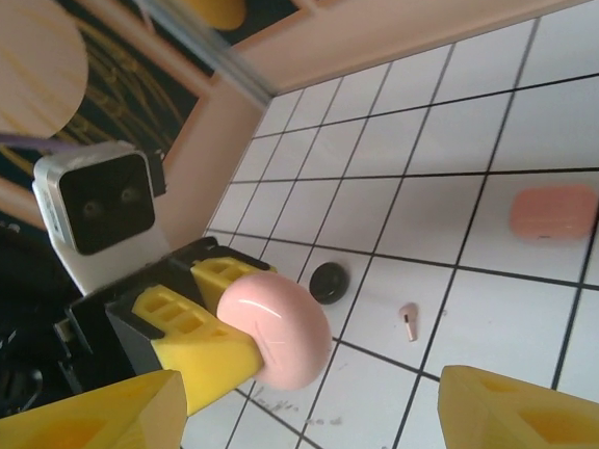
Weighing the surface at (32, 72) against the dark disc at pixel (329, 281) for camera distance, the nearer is the dark disc at pixel (329, 281).
